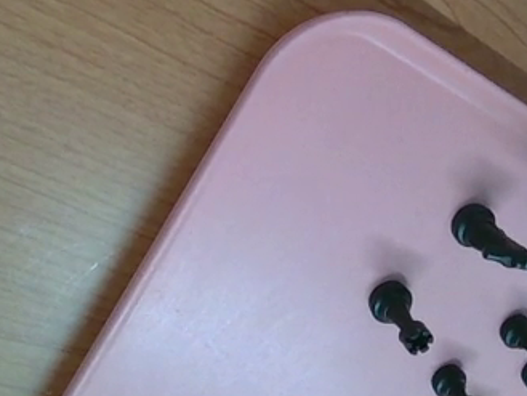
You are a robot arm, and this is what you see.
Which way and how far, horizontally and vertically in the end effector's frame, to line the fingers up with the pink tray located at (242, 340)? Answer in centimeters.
Left by 0.8 centimeters, down by 10.3 centimeters.
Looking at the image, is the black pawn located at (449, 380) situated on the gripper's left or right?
Right.
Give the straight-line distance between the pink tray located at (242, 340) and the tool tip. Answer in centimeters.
15.2 centimeters.
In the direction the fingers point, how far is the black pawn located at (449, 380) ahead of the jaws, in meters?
0.130 meters.
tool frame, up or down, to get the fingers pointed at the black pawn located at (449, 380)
Down.
